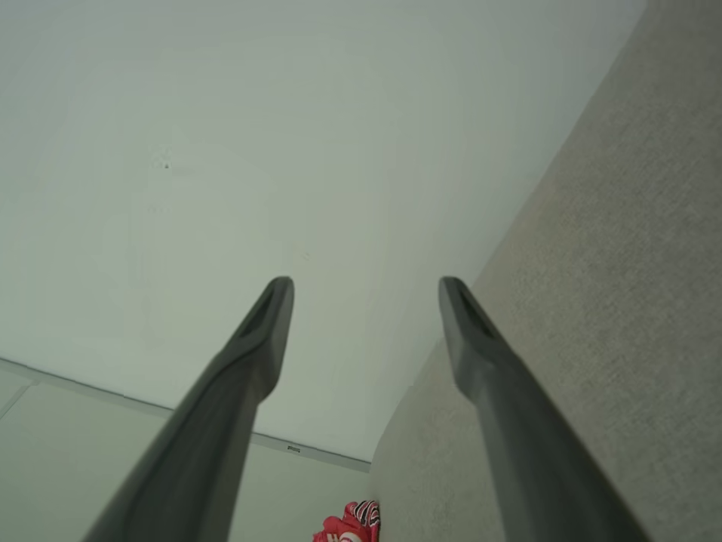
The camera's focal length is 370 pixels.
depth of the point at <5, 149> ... 0.658 m
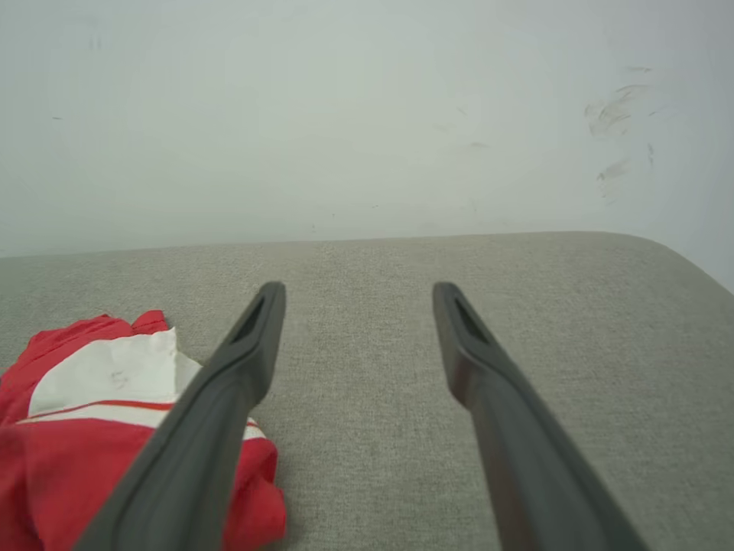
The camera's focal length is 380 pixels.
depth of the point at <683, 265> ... 0.397 m
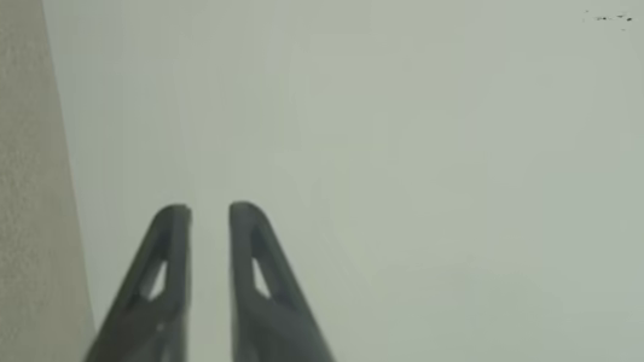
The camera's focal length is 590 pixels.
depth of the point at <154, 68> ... 0.594 m
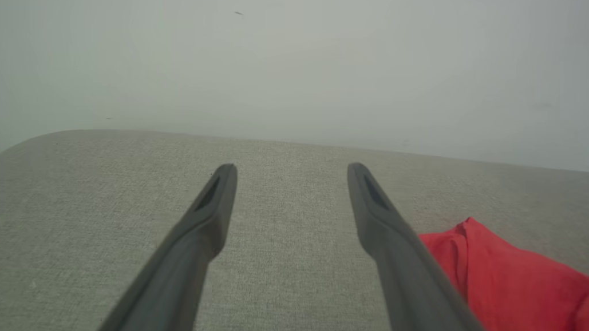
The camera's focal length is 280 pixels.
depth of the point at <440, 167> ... 0.407 m
